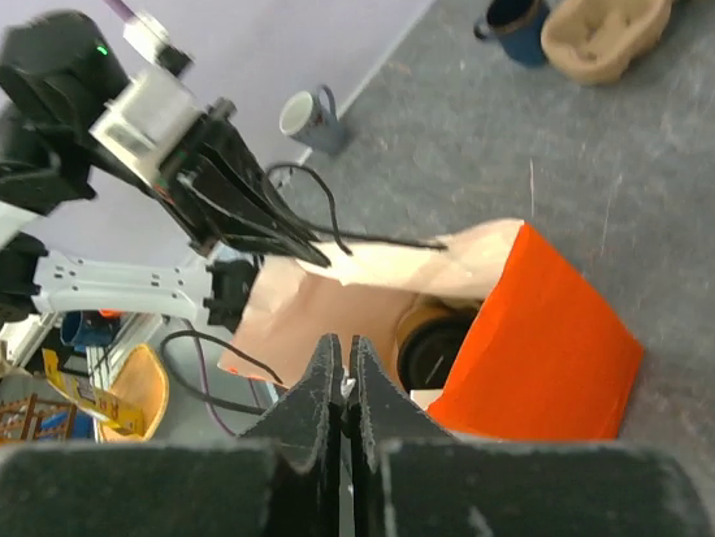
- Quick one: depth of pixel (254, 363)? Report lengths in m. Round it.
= 0.39
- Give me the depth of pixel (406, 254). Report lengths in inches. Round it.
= 13
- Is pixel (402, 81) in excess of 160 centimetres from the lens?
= nope
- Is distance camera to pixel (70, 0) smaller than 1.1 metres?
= yep
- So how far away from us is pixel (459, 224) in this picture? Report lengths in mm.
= 613
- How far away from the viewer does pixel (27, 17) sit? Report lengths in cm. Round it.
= 64
